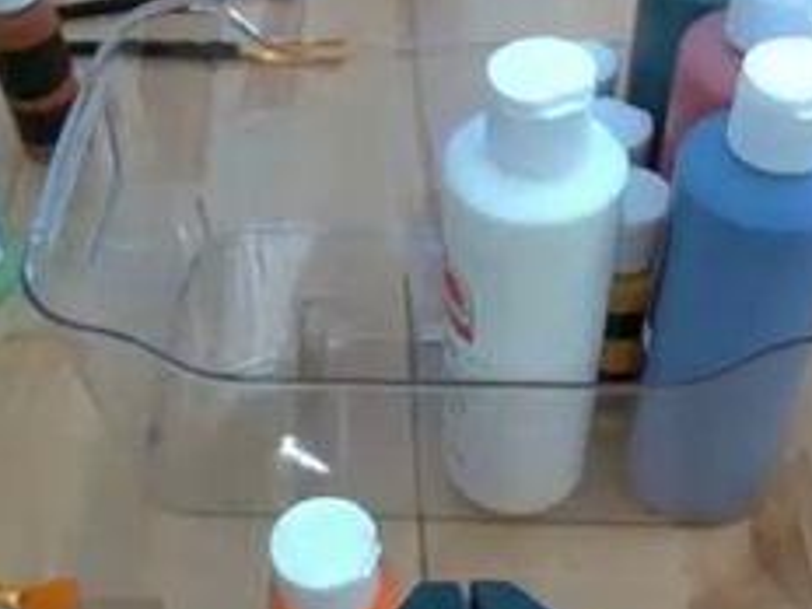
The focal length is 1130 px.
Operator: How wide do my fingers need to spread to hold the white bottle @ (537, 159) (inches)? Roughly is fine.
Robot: I'd say 2 inches.
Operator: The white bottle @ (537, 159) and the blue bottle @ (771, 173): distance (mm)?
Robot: Just about 59 millimetres.
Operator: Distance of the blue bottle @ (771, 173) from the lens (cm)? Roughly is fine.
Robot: That's 28 centimetres.
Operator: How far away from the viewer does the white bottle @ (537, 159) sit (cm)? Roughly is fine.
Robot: That's 28 centimetres.
